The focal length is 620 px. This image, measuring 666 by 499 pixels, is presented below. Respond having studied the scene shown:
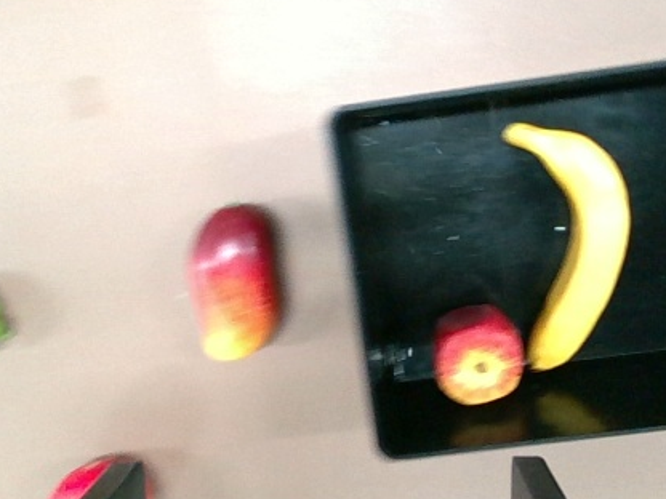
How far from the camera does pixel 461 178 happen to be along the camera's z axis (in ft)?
1.55

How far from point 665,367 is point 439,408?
0.590ft

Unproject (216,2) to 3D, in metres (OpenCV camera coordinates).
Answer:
(-0.085, -0.182, 0.457)

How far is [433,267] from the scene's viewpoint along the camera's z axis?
49.3cm

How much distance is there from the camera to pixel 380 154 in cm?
47.4

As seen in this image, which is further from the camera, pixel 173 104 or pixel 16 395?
pixel 16 395

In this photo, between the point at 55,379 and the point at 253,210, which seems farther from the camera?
the point at 55,379

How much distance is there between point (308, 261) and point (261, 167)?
8.3 cm

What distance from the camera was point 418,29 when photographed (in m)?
0.45

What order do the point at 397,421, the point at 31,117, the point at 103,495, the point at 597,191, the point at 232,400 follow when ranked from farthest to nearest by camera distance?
the point at 232,400
the point at 31,117
the point at 397,421
the point at 597,191
the point at 103,495

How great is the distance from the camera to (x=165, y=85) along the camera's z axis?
1.557 feet

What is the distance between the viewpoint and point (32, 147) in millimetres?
495

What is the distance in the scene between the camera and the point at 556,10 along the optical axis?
0.44 metres

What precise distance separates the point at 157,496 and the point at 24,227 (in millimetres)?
260

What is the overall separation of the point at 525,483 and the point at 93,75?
449 mm

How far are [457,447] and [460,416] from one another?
39 millimetres

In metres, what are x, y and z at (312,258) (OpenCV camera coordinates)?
(-0.015, 0.007, 0.499)

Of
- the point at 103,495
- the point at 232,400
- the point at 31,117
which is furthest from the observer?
the point at 232,400

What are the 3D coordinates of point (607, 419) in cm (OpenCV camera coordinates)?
(18.9, 11.8, 41.7)

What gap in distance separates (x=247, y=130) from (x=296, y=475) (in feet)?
0.98

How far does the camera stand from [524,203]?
47.5cm

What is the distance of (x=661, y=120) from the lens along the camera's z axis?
449mm

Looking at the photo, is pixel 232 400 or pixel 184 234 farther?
pixel 232 400
